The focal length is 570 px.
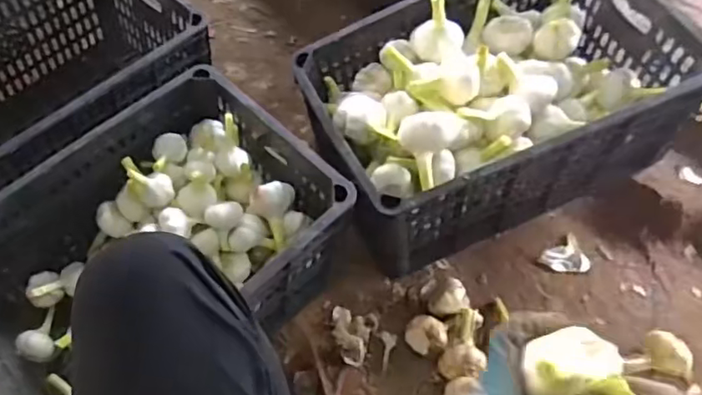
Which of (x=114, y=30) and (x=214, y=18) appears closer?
(x=114, y=30)

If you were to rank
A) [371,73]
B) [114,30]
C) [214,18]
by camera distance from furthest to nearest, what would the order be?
[214,18], [114,30], [371,73]

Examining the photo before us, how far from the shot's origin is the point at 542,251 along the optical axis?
37.83 inches

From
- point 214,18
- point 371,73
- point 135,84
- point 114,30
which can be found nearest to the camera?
point 135,84

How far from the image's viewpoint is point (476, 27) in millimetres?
902

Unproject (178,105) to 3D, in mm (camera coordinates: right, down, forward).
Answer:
(-245, -130, 783)

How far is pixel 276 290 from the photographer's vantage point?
2.376 ft

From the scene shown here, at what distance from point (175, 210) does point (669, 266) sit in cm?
76.2

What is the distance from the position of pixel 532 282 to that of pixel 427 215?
0.247 m

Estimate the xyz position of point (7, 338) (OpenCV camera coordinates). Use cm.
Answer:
(-49.1, 20.3, 74.4)

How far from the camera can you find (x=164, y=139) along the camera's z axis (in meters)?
0.769

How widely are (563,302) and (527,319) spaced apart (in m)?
0.500

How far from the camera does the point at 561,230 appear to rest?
0.992 meters

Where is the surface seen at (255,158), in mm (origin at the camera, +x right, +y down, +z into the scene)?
(-138, -55, 803)

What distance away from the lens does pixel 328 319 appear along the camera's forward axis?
84.4 cm

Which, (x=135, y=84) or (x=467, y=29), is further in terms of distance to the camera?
(x=467, y=29)

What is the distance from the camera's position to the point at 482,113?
78.3 centimetres

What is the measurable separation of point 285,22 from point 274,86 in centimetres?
22.9

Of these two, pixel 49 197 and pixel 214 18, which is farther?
pixel 214 18

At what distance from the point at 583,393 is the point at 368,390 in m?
0.428

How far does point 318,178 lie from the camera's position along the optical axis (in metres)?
0.722

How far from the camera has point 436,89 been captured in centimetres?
79.9

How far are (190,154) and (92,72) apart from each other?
433 mm
